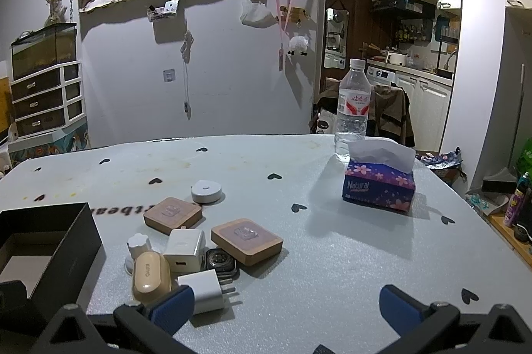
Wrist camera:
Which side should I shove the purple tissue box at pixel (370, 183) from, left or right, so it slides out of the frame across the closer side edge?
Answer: left
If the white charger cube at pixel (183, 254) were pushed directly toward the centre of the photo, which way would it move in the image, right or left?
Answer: right
